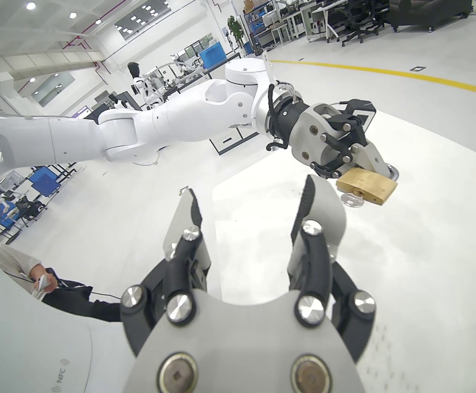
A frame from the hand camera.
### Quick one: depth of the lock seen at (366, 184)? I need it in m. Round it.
Close to 0.17 metres.

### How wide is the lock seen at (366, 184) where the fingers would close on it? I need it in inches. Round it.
Best guess: 1 inch.

